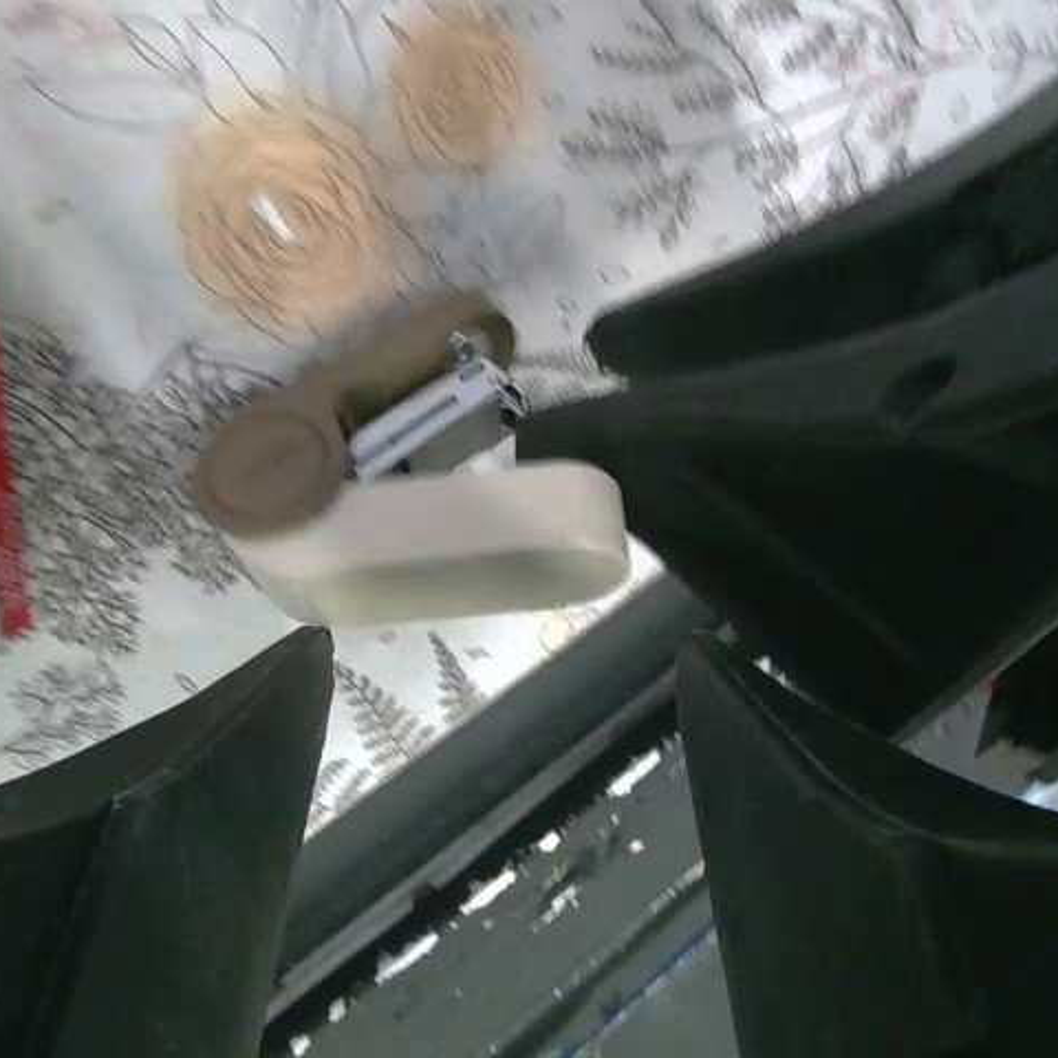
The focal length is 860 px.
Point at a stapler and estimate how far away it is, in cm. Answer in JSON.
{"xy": [351, 494], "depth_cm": 13.5}
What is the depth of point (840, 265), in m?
0.131
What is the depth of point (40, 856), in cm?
6.0
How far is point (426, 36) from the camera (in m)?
0.159
